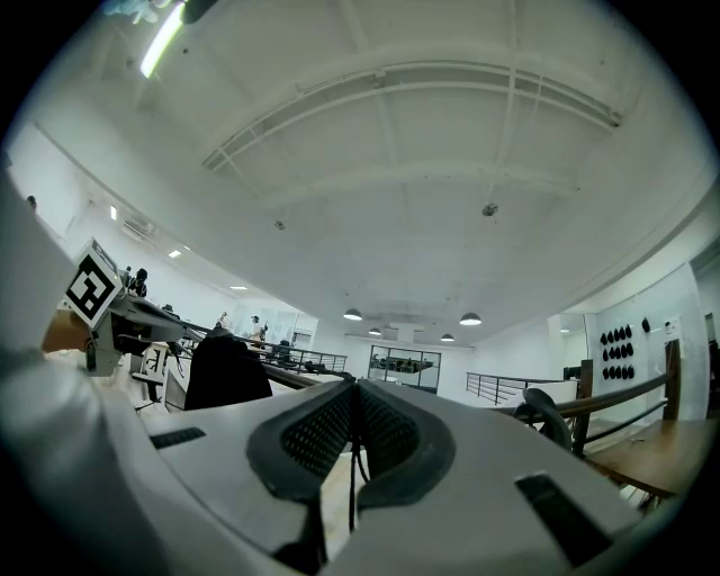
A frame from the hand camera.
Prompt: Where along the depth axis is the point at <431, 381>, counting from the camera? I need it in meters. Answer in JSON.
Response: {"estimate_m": 6.18}

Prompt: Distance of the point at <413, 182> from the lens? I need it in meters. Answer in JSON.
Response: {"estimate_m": 2.11}

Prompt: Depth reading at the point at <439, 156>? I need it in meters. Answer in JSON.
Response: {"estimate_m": 1.69}

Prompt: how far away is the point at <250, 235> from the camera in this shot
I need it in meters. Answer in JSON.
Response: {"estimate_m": 2.73}

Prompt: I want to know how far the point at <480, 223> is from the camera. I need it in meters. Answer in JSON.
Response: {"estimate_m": 2.31}

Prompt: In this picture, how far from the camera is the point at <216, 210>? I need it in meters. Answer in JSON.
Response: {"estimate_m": 2.12}

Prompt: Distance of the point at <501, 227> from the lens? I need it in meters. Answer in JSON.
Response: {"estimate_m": 2.23}

